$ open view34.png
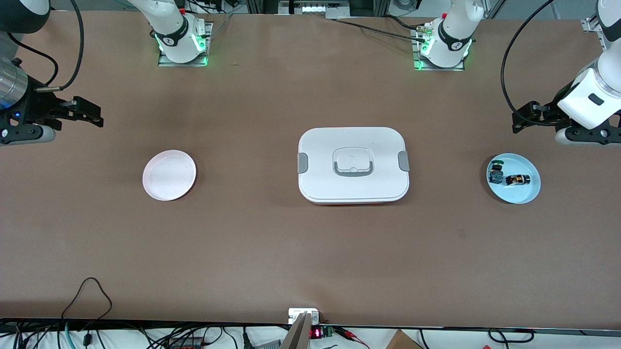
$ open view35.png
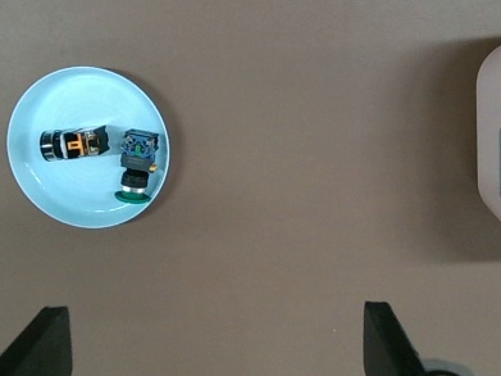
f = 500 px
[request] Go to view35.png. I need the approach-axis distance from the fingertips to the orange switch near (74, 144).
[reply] Approximately 37.7 centimeters.
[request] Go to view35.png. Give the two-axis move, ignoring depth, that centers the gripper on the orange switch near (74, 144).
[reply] Left by 18.2 centimeters, up by 1.0 centimeters.
